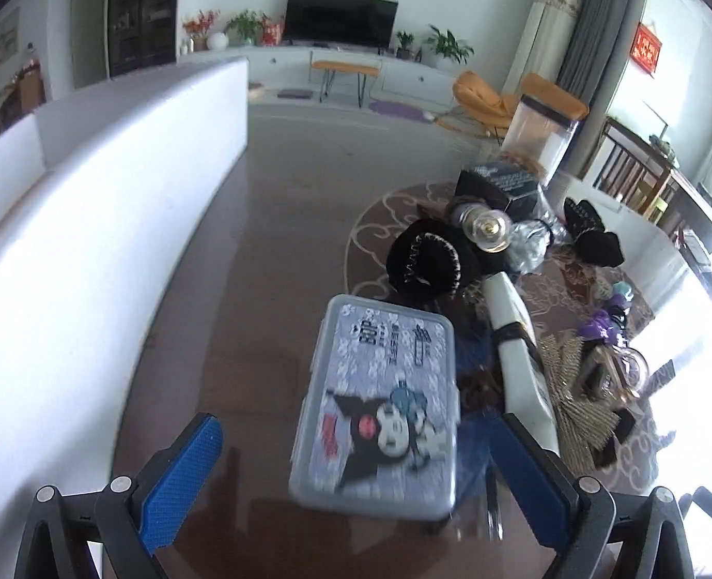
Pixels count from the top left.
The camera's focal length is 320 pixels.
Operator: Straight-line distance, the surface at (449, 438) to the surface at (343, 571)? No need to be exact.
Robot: 3 inches
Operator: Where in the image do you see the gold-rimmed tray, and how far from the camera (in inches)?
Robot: not visible
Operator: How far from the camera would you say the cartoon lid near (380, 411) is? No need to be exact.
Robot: 4 inches
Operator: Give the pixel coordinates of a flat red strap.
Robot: not in the image
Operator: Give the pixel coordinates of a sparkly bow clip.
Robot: (576, 422)
